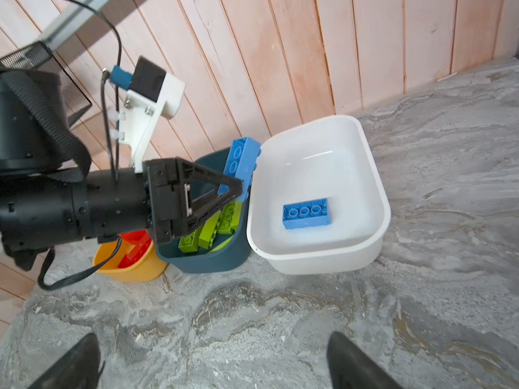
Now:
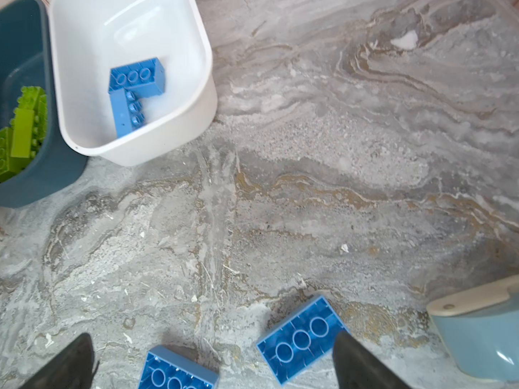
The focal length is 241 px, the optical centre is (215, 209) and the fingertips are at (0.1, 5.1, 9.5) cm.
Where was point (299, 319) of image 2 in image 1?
out of view
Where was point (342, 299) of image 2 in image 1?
out of view
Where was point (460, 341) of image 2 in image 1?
out of view
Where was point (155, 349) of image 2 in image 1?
out of view
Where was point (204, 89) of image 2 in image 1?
[380, 237]
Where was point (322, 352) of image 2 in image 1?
out of view
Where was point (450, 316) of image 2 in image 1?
out of view
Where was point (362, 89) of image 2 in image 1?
out of view
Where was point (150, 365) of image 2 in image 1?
out of view
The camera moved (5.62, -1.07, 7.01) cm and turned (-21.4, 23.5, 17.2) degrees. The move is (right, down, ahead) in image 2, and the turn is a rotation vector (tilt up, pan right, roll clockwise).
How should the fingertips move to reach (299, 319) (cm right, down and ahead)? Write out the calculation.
In image 1: out of view, so can't triangulate
Depth ≈ 19.2 cm
Right of the camera ≈ 6.7 cm
Down from the camera ≈ 8.2 cm
From the fingertips = (right, down, depth) - fingertips = (6.7, 8.2, 19.2) - (0.1, 5.1, 9.5) = (6.6, 3.1, 9.7) cm
Between the fingers? no
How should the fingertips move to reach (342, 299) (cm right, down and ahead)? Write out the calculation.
In image 1: out of view, so can't triangulate
Depth ≈ 20.4 cm
Right of the camera ≈ 10.8 cm
Down from the camera ≈ 7.1 cm
From the fingertips = (right, down, depth) - fingertips = (10.8, 7.1, 20.4) - (0.1, 5.1, 9.5) = (10.7, 2.0, 10.9) cm
Between the fingers? no
